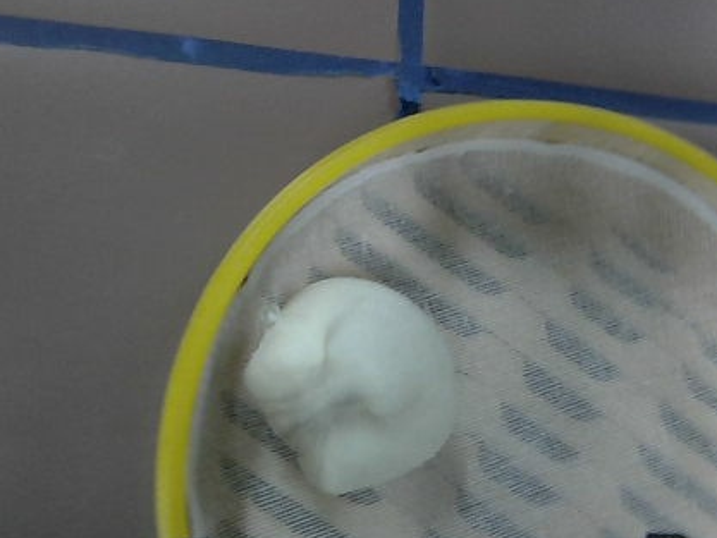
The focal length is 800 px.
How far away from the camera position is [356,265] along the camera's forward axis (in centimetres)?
25.5

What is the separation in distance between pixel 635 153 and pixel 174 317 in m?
0.167

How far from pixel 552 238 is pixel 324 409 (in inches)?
3.80

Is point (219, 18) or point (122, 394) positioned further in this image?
point (219, 18)

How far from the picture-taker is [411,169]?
25.7 cm

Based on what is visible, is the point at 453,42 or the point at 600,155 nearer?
the point at 600,155

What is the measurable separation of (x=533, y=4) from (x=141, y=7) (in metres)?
0.152

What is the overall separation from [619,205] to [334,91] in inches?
4.48

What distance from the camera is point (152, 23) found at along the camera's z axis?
0.985 ft

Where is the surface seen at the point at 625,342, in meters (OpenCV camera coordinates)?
(0.090, 0.025, 0.270)

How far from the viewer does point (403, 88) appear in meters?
0.307

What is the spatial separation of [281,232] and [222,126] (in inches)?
2.79

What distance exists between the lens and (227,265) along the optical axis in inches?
9.58

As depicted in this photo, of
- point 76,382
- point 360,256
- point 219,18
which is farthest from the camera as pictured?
point 219,18

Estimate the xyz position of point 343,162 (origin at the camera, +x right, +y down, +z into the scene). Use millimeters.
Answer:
(-5, -33, 251)

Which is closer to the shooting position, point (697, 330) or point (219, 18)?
point (697, 330)

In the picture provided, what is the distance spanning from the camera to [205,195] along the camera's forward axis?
294 millimetres

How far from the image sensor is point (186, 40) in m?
0.300

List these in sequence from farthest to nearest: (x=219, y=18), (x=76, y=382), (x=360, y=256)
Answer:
(x=219, y=18) → (x=76, y=382) → (x=360, y=256)

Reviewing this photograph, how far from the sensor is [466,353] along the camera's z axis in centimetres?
26.2

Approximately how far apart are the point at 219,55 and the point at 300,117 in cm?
3.8

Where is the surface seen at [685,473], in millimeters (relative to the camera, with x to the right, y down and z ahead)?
(109, 68, 264)

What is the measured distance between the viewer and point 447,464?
25.6cm
